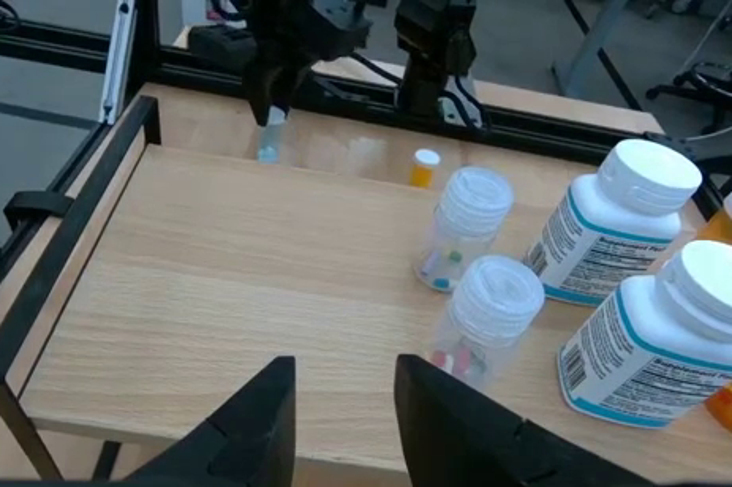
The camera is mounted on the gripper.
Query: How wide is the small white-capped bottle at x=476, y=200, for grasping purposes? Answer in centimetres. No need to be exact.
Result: 3
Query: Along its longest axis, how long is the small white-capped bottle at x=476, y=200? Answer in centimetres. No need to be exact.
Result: 6
